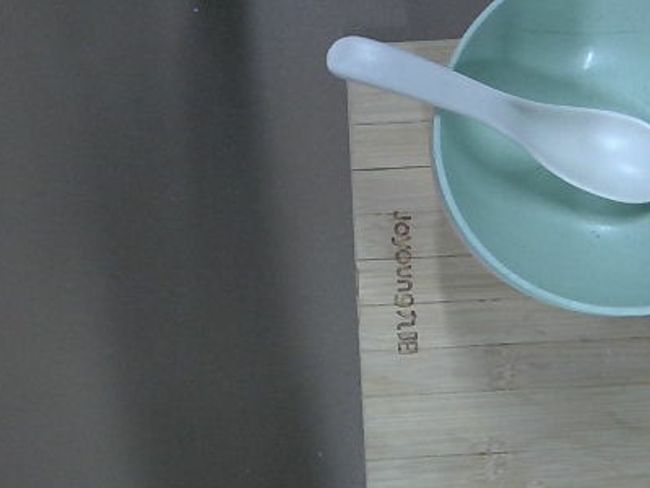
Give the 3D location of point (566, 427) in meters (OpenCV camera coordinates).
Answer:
(0.120, 0.091, 0.371)

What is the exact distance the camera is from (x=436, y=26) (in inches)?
14.95

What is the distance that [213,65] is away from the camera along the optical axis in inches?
15.36

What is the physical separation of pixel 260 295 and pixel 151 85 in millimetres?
122

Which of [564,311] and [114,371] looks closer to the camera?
[564,311]

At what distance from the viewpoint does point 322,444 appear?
15.30 inches

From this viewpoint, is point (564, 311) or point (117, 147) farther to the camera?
point (117, 147)

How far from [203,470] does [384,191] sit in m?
0.168

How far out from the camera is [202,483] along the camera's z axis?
0.394m

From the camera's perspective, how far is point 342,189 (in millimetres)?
385

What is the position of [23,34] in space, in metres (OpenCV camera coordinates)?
(-0.156, -0.109, 0.399)

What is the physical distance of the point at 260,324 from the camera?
0.390 m

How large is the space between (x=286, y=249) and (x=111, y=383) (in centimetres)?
11.1

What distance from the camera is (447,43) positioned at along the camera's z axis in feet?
1.214

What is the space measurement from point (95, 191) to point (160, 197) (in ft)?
0.110

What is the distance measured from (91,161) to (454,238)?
0.190 meters

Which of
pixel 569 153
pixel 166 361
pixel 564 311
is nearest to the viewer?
pixel 569 153

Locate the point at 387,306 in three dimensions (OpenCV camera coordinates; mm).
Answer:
(31, 31, 375)

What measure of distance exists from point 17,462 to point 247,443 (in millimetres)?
117

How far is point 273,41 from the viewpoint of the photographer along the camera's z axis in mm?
387

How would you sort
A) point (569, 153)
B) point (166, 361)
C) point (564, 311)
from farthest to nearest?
point (166, 361) > point (564, 311) > point (569, 153)

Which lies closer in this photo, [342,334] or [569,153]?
[569,153]

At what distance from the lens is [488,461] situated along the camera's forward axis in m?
0.374
